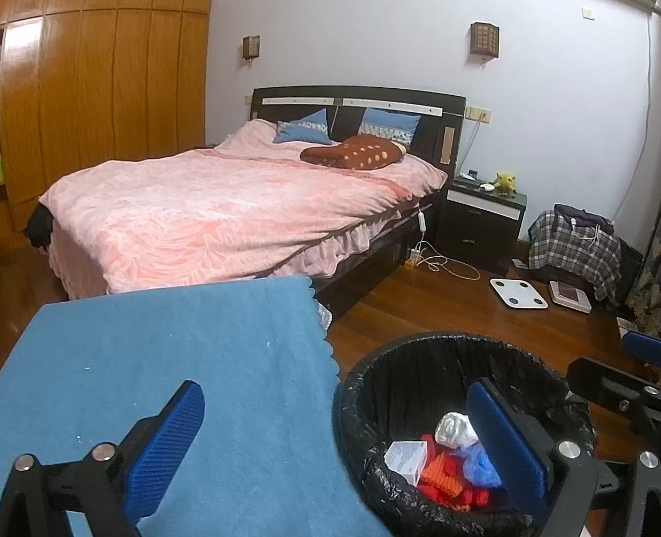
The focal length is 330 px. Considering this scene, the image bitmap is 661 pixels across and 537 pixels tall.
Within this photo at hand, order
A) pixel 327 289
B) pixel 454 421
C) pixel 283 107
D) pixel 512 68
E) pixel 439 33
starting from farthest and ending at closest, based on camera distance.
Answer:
1. pixel 283 107
2. pixel 439 33
3. pixel 512 68
4. pixel 327 289
5. pixel 454 421

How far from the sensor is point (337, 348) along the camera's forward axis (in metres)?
1.207

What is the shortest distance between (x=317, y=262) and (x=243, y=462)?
0.864 meters

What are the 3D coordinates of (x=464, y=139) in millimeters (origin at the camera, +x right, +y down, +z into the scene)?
(903, -886, 1970)

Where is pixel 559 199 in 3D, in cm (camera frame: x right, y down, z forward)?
(147.8, -47.1, 172.2)

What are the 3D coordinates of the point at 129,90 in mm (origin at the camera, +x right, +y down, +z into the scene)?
(-1952, -1762, 2403)

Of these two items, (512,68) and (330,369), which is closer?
(330,369)

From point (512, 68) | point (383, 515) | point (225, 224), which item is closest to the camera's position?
point (383, 515)

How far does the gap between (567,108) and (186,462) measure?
7.849ft

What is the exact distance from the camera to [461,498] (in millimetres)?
339

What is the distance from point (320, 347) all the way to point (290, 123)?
228.3 cm

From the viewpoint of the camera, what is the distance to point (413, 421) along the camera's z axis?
1.521 feet

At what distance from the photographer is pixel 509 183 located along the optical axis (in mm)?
1818

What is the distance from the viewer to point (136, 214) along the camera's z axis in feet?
2.612

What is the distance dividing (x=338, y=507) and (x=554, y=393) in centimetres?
34.5

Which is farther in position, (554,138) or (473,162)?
(473,162)

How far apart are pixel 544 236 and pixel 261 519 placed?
1.995 meters

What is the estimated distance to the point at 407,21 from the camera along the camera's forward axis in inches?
72.20

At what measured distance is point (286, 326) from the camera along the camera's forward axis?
20.40 inches

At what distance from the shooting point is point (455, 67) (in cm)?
180.8

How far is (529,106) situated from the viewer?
1640 millimetres

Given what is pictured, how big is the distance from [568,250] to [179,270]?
198.3 cm

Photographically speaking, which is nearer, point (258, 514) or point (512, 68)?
point (258, 514)
